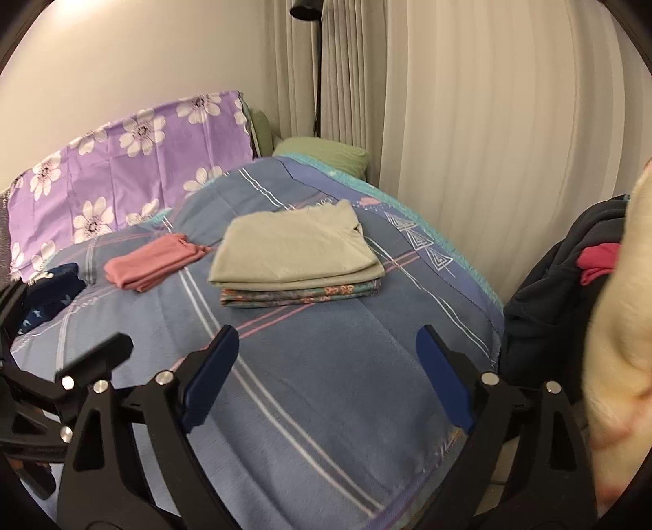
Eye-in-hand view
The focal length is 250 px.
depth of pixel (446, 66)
604 mm, roughly.

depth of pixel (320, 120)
1127 mm, roughly.

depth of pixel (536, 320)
233 mm, roughly.

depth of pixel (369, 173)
1049 mm, roughly.

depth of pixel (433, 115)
739 mm, roughly.

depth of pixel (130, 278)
339 mm, roughly.

